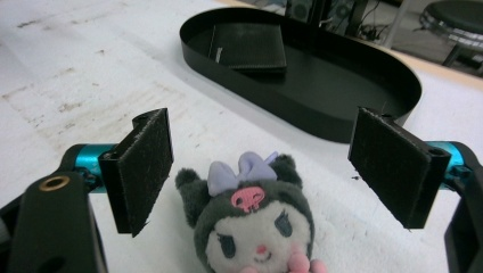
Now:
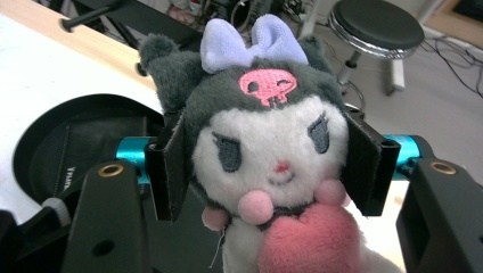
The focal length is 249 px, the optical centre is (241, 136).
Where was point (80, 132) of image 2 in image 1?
[225, 30]
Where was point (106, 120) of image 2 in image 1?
[246, 24]
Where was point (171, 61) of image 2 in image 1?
moved
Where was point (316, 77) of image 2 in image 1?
moved
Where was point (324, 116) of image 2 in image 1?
moved
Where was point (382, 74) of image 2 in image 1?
hidden
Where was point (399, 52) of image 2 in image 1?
out of view
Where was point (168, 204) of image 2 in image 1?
on the gripper
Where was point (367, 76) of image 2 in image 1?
hidden
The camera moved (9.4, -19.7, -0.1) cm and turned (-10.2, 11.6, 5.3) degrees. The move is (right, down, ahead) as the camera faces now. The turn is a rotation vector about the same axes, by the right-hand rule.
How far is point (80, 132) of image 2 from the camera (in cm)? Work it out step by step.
Match in image 1: (225, 30)
Lens distortion: small
Without the rotation = (225, 30) rotated by (10.2, -11.6, -5.3) degrees = (155, -28)
Parallax in y = -28 - 132 = -160 px
Pixels from centre = -28 - 136 = -164 px
Depth = (focal length * move down - pixels from centre * move ahead) / parallax = (249 * (-19.7) - (-164) * (-0.1)) / (-160) = (-4905.3 - 16.4) / (-160) = -4921.7 / (-160) = 30.8 cm
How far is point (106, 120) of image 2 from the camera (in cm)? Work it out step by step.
Match in image 1: (246, 24)
Lens distortion: small
Without the rotation = (246, 24) rotated by (10.2, -11.6, -5.3) degrees = (179, -36)
Parallax in y = -36 - 120 = -156 px
Pixels from centre = -36 - 136 = -172 px
Depth = (focal length * move down - pixels from centre * move ahead) / parallax = (249 * (-19.7) - (-172) * (-0.1)) / (-156) = (-4905.3 - 17.2) / (-156) = -4922.5 / (-156) = 31.6 cm
